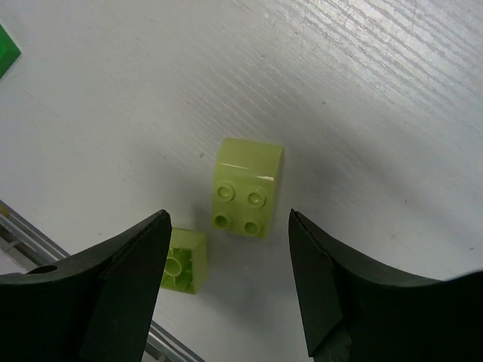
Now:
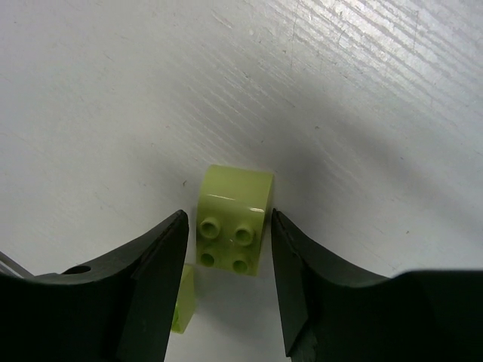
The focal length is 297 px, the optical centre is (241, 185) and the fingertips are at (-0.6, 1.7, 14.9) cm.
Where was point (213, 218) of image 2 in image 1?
[228, 183]
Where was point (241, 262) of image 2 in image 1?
[252, 225]
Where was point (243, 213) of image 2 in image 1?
[255, 179]
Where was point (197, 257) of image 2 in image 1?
[212, 220]
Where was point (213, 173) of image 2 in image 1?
[227, 145]
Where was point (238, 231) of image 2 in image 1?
[250, 195]
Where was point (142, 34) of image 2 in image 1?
[169, 17]
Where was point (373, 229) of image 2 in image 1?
[375, 199]
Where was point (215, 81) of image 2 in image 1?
[233, 60]
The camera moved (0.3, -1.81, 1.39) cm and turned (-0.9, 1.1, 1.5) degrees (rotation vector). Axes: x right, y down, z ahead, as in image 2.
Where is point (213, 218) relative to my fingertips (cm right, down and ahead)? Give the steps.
In image 1: (228, 183)
Lens distortion: small
With the camera's turn undone = (228, 183) rotated by (0.9, -1.1, -1.5) degrees = (222, 179)
Parallax in y = 179 − 218 = -39 px
Pixels from centre = 179 − 185 = -6 px
Depth = (focal length × move down − pixels from centre × move ahead) / parallax = (297 × (-1.81) − (-6) × 1.39) / (-39) = (-537.57 − (-8.34)) / (-39) = -529.23 / (-39) = 13.6 cm
Right of the camera = (x − centre x) × depth / focal length = (213 − 241) × 13.6 / 297 = -1.3 cm
Down from the camera = (y − centre y) × depth / focal length = (218 − 185) × 13.6 / 297 = 1.5 cm
From the fingertips = (right, down, depth) − fingertips = (-1.3, 1.5, 13.6) − (-0.6, 1.7, 14.9) = (-0.7, -0.2, -1.3) cm
If I closed now, would that point be between the fingertips? maybe
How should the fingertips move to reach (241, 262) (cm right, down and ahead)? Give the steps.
In image 1: (252, 225)
Lens distortion: small
With the camera's turn undone = (252, 225) rotated by (0.9, -1.1, -1.5) degrees = (247, 220)
Parallax in y = 220 − 262 = -42 px
Pixels from centre = 220 − 185 = 35 px
Depth = (focal length × move down − pixels from centre × move ahead) / parallax = (297 × (-1.81) − 35 × 1.39) / (-42) = (-537.57 − 48.65) / (-42) = -586.22 / (-42) = 14.0 cm
Right of the camera = (x − centre x) × depth / focal length = (241 − 241) × 14.0 / 297 = 0.0 cm
Down from the camera = (y − centre y) × depth / focal length = (262 − 185) × 14.0 / 297 = 3.6 cm
From the fingertips = (right, down, depth) − fingertips = (0.0, 3.6, 14.0) − (-0.6, 1.7, 14.9) = (0.6, 1.9, -0.9) cm
If I closed now, would that point be between the fingertips? yes
